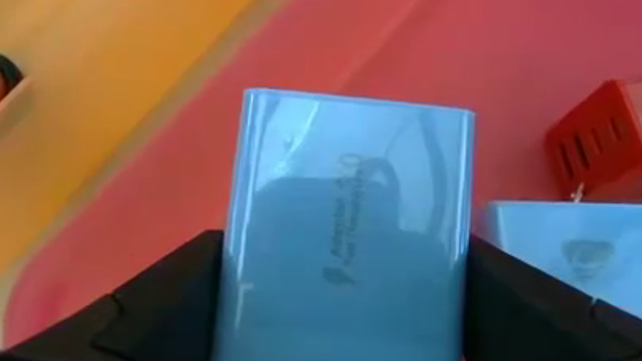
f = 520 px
> Depth check: is the point at [38, 223] in front of the point at [453, 315] from the camera's point of view?
no
> Where along the depth axis is the blue charger @ [347, 255], counting from the camera?
9.2 cm
> Which is the more faraway one, the red tray @ [598, 16] or the point at [158, 299]?
the red tray @ [598, 16]
> Estimate how far from the lens the point at [297, 0] is.
20.8 cm
